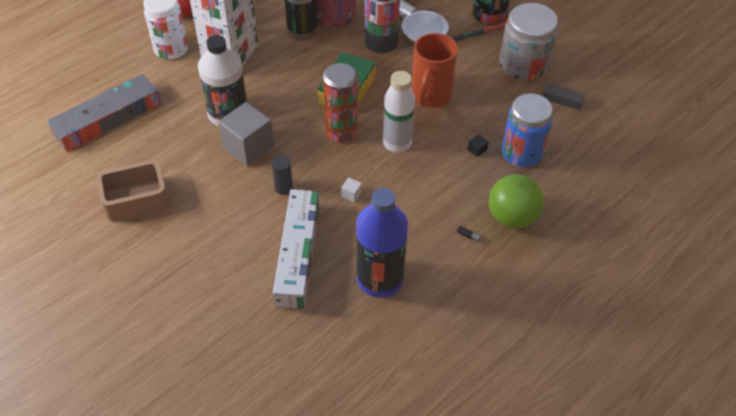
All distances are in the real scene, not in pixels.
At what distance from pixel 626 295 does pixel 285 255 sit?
1.610 ft

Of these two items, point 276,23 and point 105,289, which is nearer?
point 105,289

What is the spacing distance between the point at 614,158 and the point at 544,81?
198 millimetres

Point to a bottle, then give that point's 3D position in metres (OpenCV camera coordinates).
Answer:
(398, 113), at (0.047, -0.146, 1.315)

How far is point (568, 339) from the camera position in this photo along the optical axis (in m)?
1.185

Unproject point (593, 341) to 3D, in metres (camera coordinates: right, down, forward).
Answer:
(0.310, 0.185, 1.183)

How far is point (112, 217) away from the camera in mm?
1289

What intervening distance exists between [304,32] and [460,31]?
0.284 meters

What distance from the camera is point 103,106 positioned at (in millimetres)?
1396

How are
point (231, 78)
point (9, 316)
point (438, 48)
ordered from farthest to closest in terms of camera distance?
point (438, 48)
point (231, 78)
point (9, 316)

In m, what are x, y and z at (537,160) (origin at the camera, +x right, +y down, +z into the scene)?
(0.269, -0.075, 1.362)

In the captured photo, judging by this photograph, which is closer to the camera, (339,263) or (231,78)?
(339,263)

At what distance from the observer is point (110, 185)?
132.3 cm

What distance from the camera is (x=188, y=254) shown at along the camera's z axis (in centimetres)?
126.4

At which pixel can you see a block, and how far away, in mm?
(246, 133), 1322 mm

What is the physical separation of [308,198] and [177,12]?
0.427m

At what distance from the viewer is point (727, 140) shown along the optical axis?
1411 mm

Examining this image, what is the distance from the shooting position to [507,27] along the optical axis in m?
1.444

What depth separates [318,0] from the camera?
1.525m
